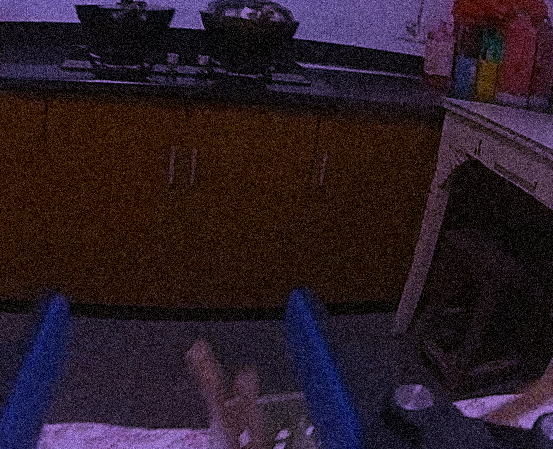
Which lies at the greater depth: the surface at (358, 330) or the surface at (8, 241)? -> the surface at (358, 330)
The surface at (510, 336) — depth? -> 5.3ft
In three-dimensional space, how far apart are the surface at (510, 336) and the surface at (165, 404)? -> 3.7ft
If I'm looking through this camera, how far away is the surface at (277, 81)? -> 5.0ft
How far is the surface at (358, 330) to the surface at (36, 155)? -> 3.9ft
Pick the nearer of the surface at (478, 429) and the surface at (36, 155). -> the surface at (478, 429)
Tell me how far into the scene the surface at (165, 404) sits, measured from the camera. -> 4.3ft
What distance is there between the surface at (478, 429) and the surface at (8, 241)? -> 5.0ft
